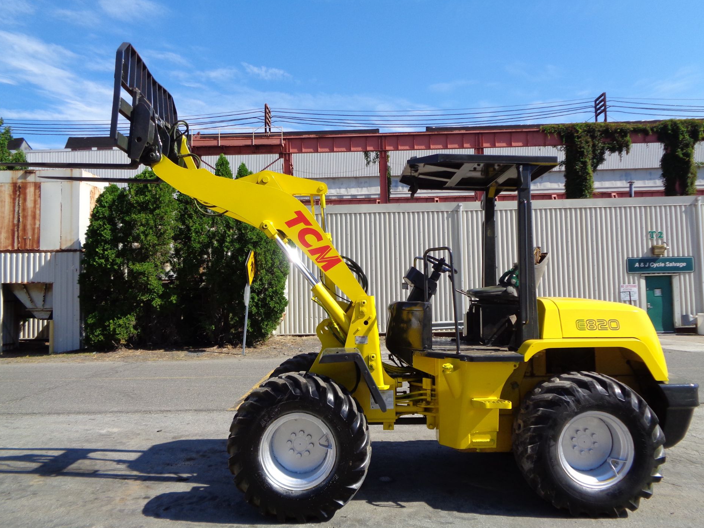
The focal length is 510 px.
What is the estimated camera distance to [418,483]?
4.68 meters

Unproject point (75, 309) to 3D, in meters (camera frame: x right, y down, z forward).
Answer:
(-8.10, 1.34, 15.03)

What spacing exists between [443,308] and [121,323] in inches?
379

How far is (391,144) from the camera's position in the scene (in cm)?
2122

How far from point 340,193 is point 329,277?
35.2 m

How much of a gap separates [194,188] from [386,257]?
503 inches

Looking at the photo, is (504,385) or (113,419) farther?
(113,419)

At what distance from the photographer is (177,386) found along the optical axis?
9547 millimetres

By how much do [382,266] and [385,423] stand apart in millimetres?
12682

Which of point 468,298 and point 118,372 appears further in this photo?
point 118,372

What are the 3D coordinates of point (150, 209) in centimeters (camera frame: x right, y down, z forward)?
(-574, -157, 1462)

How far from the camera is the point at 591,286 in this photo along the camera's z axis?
1706cm

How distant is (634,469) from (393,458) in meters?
2.32

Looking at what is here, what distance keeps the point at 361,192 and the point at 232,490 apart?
117 feet

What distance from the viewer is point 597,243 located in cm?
1718

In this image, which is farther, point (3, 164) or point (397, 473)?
point (397, 473)

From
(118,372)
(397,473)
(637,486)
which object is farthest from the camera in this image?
(118,372)

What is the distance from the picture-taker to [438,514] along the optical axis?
402 centimetres

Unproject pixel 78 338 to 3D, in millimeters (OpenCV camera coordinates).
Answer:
(-7993, 2183, 14996)

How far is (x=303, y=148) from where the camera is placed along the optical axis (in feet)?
69.5

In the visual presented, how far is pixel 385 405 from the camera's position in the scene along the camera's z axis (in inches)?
168

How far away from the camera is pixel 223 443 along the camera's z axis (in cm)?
593

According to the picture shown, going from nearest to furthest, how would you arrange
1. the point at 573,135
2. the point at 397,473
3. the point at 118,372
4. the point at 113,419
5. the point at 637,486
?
the point at 637,486
the point at 397,473
the point at 113,419
the point at 118,372
the point at 573,135
